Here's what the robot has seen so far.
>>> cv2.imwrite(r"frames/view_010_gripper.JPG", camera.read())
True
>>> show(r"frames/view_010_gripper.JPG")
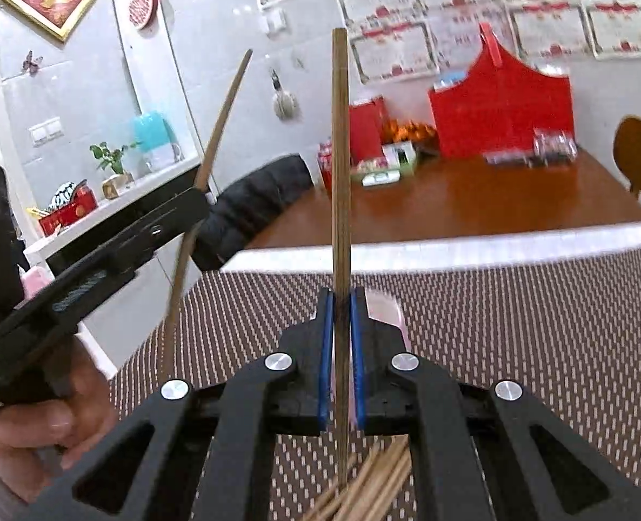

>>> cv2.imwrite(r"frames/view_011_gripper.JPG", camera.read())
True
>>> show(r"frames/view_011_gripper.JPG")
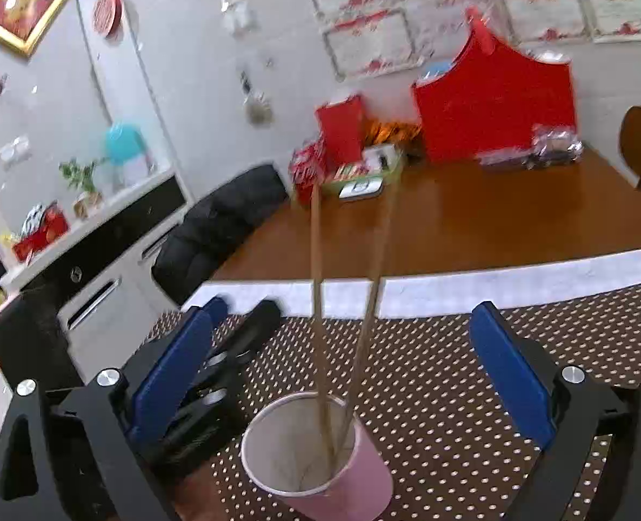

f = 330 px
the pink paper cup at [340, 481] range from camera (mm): 161
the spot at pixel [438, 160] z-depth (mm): 788
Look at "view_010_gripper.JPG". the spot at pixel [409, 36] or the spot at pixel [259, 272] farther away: spot at pixel [409, 36]
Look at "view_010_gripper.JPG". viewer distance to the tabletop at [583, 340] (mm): 266
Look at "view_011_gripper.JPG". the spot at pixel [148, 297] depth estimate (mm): 1221
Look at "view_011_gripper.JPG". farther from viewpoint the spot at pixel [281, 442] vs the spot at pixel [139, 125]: spot at pixel [139, 125]
